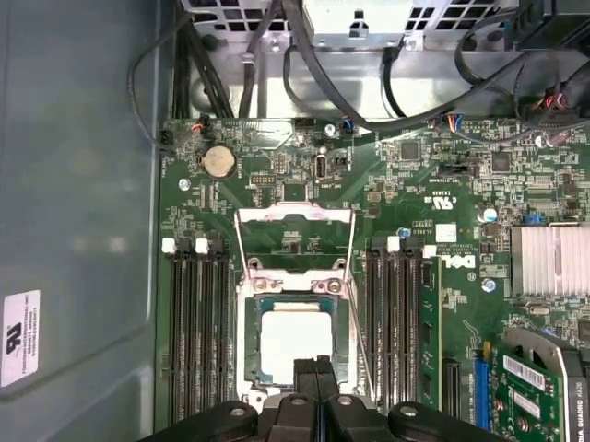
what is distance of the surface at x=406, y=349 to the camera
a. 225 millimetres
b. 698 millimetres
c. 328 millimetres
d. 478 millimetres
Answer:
a
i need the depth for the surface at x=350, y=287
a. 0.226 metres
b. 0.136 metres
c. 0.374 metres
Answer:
a
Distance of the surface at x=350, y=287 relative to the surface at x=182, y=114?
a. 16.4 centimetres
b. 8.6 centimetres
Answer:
a
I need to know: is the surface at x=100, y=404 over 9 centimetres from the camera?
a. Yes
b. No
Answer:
a
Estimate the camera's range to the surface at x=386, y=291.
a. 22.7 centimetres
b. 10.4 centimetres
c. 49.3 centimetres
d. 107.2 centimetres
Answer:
a
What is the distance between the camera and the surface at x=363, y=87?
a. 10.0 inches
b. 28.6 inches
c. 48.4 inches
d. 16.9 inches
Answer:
a
